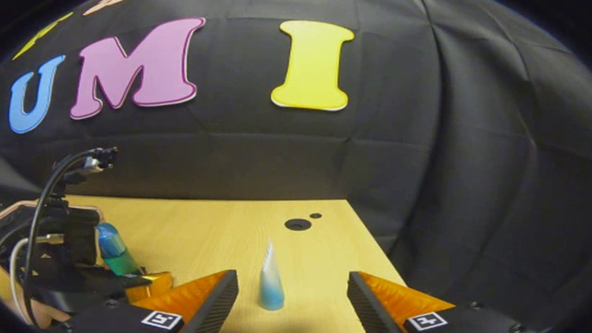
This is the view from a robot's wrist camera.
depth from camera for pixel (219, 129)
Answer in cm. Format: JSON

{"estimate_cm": 45.5}

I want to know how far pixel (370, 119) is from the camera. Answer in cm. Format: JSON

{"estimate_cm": 48.8}

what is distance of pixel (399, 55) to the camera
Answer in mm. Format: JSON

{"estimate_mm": 418}

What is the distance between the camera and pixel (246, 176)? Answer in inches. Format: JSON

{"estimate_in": 20.3}

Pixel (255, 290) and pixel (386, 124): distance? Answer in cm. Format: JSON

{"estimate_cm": 48.6}

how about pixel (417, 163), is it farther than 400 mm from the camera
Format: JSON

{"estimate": true}

